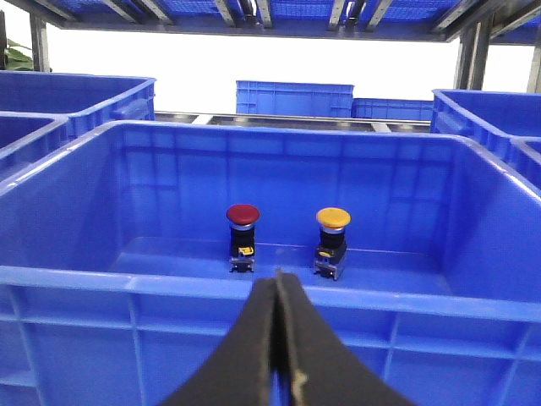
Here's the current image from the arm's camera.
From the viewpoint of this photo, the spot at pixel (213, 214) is 53.2 cm away.
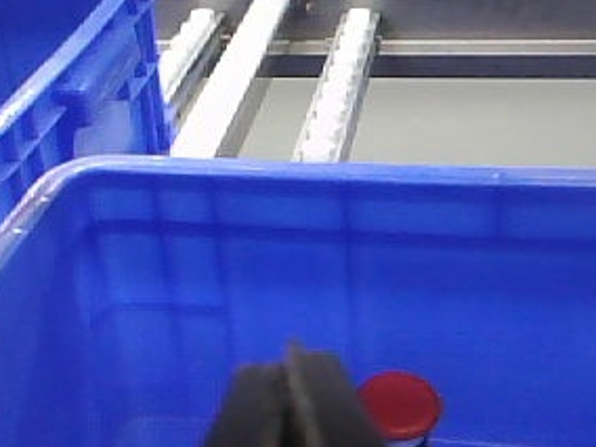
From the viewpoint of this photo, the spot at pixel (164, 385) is 54.8 cm away.
